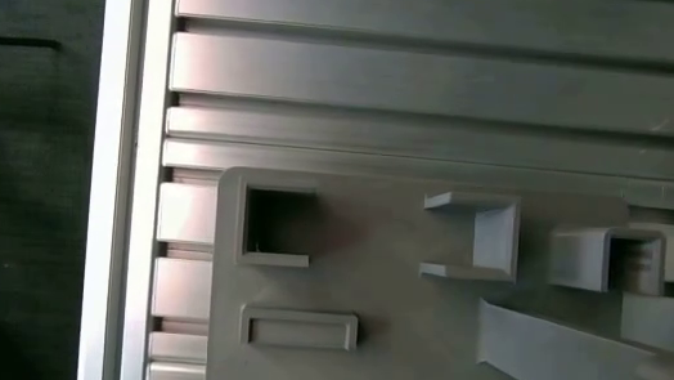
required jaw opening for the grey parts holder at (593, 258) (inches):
1.2
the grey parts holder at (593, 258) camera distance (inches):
9.3
